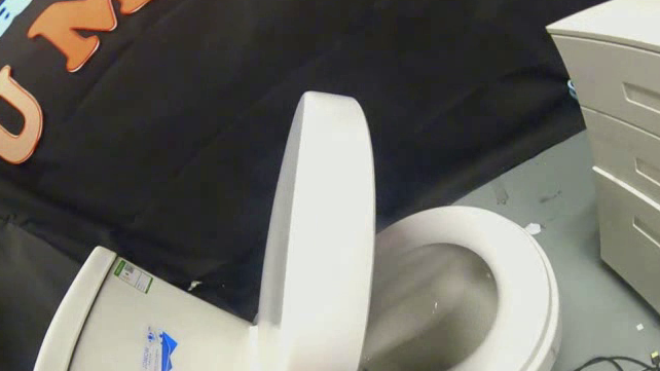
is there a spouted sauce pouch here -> No.
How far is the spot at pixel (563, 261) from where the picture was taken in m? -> 0.660 m.
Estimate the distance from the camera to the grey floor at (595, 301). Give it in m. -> 0.534 m.
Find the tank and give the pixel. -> (143, 363)
